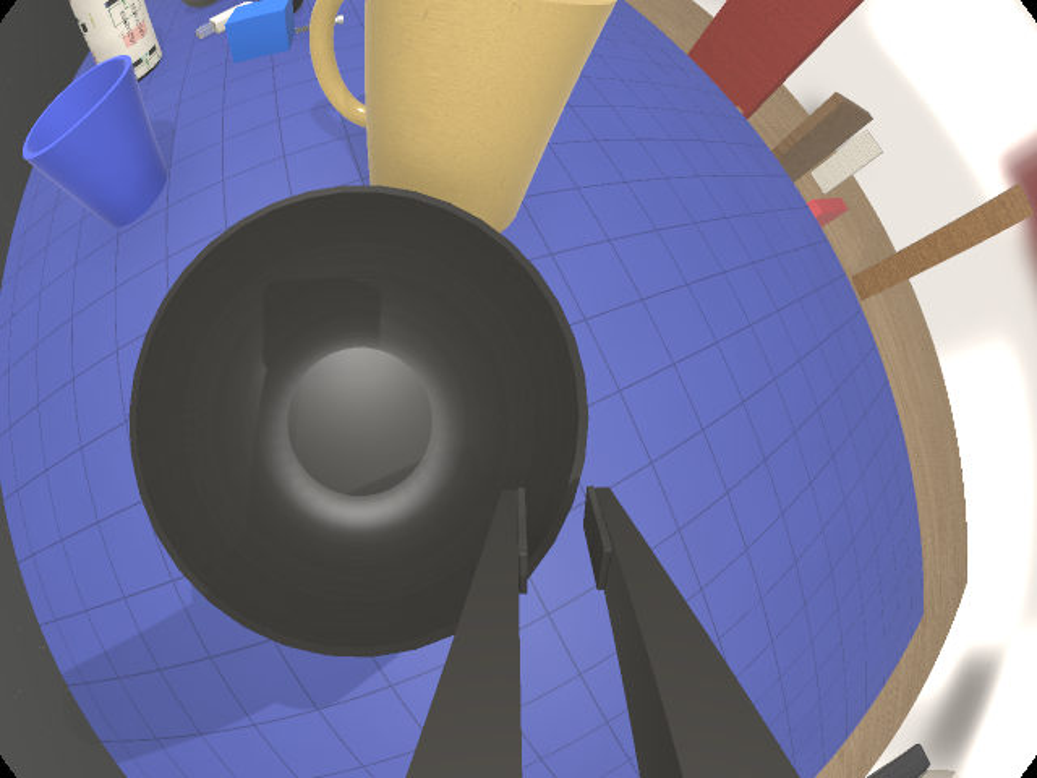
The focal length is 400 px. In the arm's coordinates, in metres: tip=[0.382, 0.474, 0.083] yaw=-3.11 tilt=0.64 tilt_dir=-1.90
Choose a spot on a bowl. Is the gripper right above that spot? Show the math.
Bowl: at (354, 415)
Where the gripper would land if lowered vertically: (548, 505)
Error right in the picture ≈ -0.060 m
Error up in the picture ≈ 0.030 m
Picture right, in the arm's axes = (cos(yaw), sin(yaw)) = (cos(-3.11), sin(-3.11)) = (-1.000, -0.032)
Picture up, in the arm's axes = (-sin(yaw), cos(yaw)) = (0.032, -1.000)
Move = error right · picture right + error up · picture up = -0.060 · (-1.000, -0.032) + 0.030 · (0.032, -1.000) = (0.061, -0.028) m
New position = tip + move = (0.382, 0.474) + (0.061, -0.028) = (0.443, 0.446) m
Length of the move = √(0.061² + (-0.028)²) = 0.067 m
Lined up (within 0.02 m)? 0.067 ≥ 0.02, so no
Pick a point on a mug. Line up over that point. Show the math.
Mug: at (460, 91)
Where the gripper would land if lowered vertically: (548, 505)
Error right in the picture ≈ -0.033 m
Error up in the picture ≈ 0.104 m
Picture right, in the arm's axes = (cos(yaw), sin(yaw)) = (cos(-3.11), sin(-3.11)) = (-1.000, -0.032)
Picture up, in the arm's axes = (-sin(yaw), cos(yaw)) = (0.032, -1.000)
Move = error right · picture right + error up · picture up = -0.033 · (-1.000, -0.032) + 0.104 · (0.032, -1.000) = (0.036, -0.103) m
New position = tip + move = (0.382, 0.474) + (0.036, -0.103) = (0.418, 0.371) m
Length of the move = √(0.036² + (-0.103)²) = 0.109 m
Lined up to begin with (within 0.02 m)? 0.109 ≥ 0.02, so no
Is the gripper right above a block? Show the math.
Block: at (264, 33)
Where the gripper would land if lowered vertically: (548, 505)
Error right in the picture ≈ -0.172 m
Error up in the picture ≈ 0.275 m
Picture right, in the arm's axes = (cos(yaw), sin(yaw)) = (cos(-3.11), sin(-3.11)) = (-1.000, -0.032)
Picture up, in the arm's axes = (-sin(yaw), cos(yaw)) = (0.032, -1.000)
Move = error right · picture right + error up · picture up = -0.172 · (-1.000, -0.032) + 0.275 · (0.032, -1.000) = (0.181, -0.269) m
New position = tip + move = (0.382, 0.474) + (0.181, -0.269) = (0.563, 0.205) m
Length of the move = √(0.181² + (-0.269)²) = 0.324 m
Lined up (within 0.02 m)? 0.324 ≥ 0.02, so no
